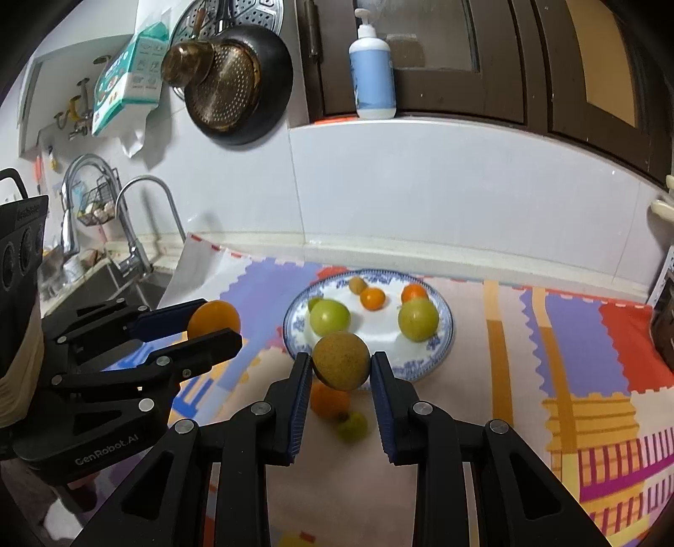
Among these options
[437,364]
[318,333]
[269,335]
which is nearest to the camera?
[437,364]

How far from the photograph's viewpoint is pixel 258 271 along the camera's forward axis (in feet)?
1.558

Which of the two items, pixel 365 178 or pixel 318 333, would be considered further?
pixel 365 178

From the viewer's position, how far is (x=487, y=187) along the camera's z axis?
0.983 ft

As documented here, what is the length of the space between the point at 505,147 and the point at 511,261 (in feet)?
0.580

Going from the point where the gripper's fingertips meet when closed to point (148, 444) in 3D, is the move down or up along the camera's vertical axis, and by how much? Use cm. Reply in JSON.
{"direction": "down", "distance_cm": 2.1}

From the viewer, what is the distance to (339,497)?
167 mm

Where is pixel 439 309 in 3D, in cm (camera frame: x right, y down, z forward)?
(13.3, 2.6, 33.3)

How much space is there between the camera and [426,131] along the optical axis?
28.7cm

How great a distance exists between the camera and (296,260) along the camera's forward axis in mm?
474

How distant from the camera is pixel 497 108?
0.271 meters

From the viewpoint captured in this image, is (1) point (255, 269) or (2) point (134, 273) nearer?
(1) point (255, 269)

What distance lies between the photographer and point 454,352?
0.284m

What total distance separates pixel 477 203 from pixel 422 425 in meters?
0.346

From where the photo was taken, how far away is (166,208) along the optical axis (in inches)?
21.33

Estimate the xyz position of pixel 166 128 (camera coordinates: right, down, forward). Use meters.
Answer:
(-0.387, -0.359, 0.395)

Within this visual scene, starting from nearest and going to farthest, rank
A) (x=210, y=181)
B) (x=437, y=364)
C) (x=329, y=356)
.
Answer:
(x=329, y=356) < (x=437, y=364) < (x=210, y=181)

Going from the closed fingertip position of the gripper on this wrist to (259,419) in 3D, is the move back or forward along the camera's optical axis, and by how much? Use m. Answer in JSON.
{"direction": "back", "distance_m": 0.059}

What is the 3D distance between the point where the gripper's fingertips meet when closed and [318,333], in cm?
18.0

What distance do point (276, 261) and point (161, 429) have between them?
430 mm

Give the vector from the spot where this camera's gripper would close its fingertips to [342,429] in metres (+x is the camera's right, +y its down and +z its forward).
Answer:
(0.000, 0.088, 0.079)

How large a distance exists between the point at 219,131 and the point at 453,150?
0.365 m

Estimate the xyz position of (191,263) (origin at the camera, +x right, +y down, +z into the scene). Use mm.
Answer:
(-294, -52, 448)

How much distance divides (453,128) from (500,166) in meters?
0.082

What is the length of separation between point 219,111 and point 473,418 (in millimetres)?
536

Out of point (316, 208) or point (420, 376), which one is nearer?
point (420, 376)

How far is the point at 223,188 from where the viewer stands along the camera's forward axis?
1.482ft
